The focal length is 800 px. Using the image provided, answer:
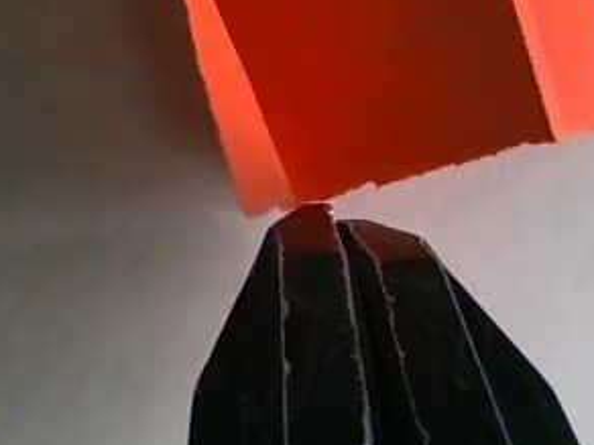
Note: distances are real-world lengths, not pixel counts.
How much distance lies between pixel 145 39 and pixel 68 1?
12 millimetres

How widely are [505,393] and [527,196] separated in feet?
0.315

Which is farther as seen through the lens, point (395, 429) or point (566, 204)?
point (566, 204)

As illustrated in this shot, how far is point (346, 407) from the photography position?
64mm

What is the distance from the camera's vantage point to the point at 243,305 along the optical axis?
0.078m

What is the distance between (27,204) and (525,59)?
0.202ft

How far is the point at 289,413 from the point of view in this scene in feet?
0.209

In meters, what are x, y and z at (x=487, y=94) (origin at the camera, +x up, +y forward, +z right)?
(0.015, 0.093, 0.022)

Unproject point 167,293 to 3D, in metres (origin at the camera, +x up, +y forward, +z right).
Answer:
(-0.009, 0.107, -0.017)

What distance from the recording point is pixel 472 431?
0.063 metres

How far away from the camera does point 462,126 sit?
9.6 centimetres

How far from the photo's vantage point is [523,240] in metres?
0.154

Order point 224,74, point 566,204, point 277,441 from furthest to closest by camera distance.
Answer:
point 566,204 → point 224,74 → point 277,441

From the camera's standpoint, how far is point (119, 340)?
0.335 feet

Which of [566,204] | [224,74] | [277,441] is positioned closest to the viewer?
[277,441]

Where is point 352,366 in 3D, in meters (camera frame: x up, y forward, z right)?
(-0.012, 0.067, 0.005)

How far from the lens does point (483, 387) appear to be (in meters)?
0.067

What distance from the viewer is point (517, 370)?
6.9 centimetres

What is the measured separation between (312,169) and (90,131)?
0.030 meters

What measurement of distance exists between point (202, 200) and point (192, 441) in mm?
52

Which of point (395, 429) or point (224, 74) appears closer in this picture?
point (395, 429)

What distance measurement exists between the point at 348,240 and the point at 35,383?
41 mm
